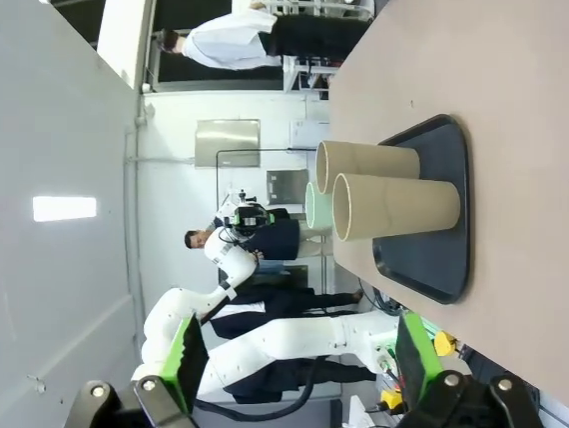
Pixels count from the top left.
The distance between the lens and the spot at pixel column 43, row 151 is 7ft.
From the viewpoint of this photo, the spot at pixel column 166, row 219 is 14ft away.
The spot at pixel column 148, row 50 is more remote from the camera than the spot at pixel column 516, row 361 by 12ft.
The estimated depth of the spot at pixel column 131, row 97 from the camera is 13ft.
